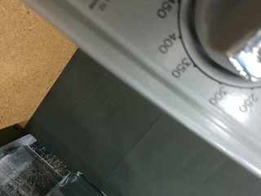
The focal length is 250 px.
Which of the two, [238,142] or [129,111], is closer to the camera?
[238,142]

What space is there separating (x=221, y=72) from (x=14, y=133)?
1.455 feet

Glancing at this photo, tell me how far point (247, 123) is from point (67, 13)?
0.208 ft

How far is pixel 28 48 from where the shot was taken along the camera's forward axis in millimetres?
324

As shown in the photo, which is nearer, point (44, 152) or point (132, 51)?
point (132, 51)

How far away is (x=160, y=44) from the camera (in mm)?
72

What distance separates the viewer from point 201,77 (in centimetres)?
7.4

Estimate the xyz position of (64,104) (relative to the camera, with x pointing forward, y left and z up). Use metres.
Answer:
(0.478, 0.134, -0.015)

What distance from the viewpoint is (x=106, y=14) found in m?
0.072

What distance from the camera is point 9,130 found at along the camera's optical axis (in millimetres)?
436

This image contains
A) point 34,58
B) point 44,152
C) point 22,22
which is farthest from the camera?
point 44,152

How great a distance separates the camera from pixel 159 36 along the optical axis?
71mm

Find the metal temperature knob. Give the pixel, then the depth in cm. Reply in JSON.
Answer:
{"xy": [224, 28], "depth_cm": 5.9}

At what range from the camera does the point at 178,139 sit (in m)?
0.426

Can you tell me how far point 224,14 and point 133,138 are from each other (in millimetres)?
401

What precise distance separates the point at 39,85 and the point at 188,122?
392 millimetres

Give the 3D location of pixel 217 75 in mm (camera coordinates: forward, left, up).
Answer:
(73, -24, 6)

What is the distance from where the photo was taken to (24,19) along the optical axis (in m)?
0.279
